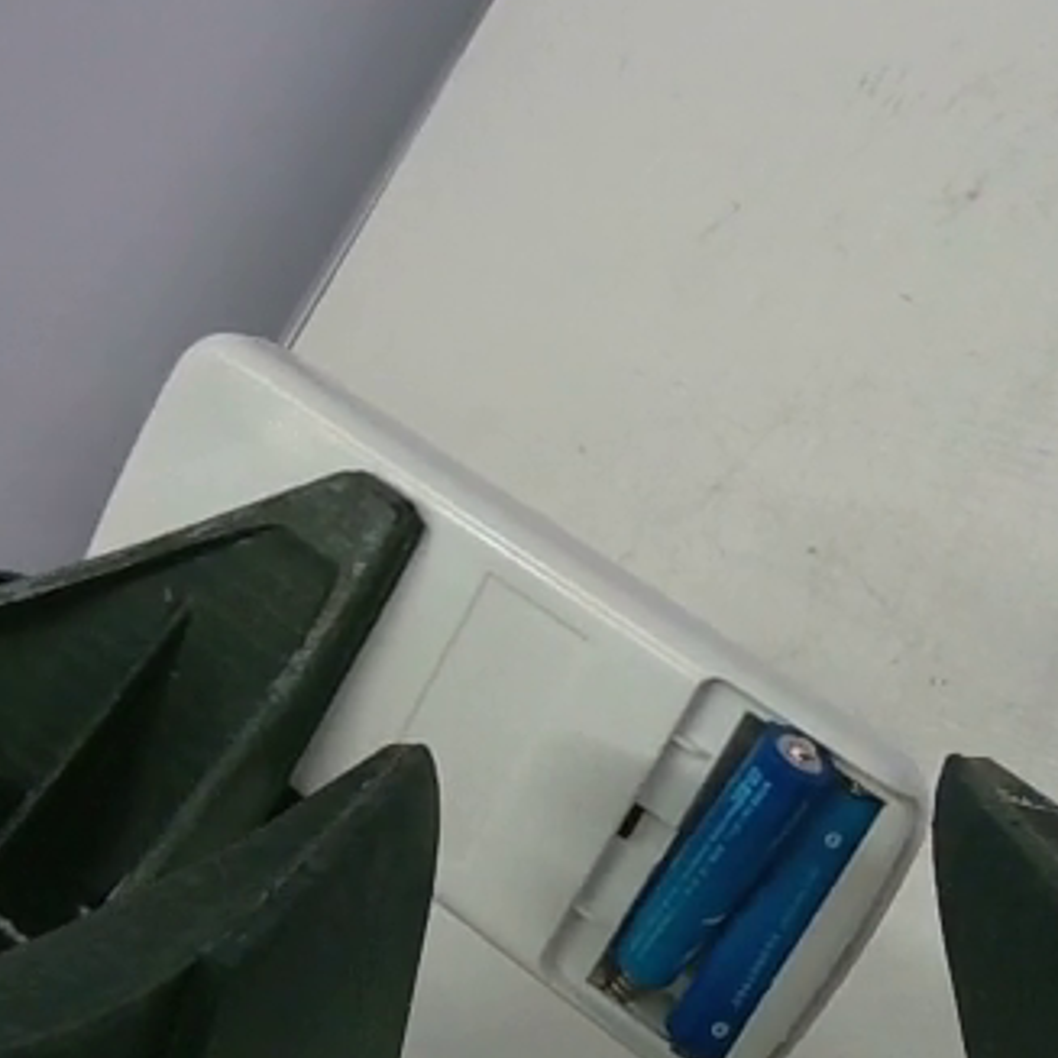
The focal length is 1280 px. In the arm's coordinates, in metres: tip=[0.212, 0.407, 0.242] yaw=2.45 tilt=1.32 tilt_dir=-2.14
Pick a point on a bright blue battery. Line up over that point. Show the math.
Bright blue battery: at (729, 981)
Going straight down, the gripper lands at: (728, 813)
Offset right in the picture ≈ -0.005 m
Offset up in the picture ≈ -0.019 m
Picture right, in the arm's axes = (cos(yaw), sin(yaw)) = (cos(2.45), sin(2.45)) = (-0.770, 0.638)
Picture up, in the arm's axes = (-sin(yaw), cos(yaw)) = (-0.638, -0.770)
Move = offset right × picture right + offset up × picture up = -0.005 × (-0.770, 0.638) + (-0.019) × (-0.638, -0.770) = (0.016, 0.011) m
Target = tip + move = (0.212, 0.407) + (0.016, 0.011) = (0.228, 0.418) m
Length of the move = √(0.016² + 0.011²) = 0.019 m
Lined up before the move (within 0.02 m)? 0.019 < 0.02, so yes
